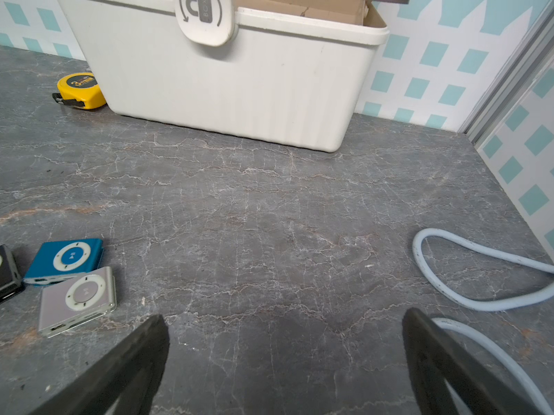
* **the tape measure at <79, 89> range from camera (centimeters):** 30
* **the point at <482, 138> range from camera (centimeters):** 40
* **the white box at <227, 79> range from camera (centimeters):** 24
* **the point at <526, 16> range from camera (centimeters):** 31
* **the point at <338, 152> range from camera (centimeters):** 31
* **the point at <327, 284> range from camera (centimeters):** 20
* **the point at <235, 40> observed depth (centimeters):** 21
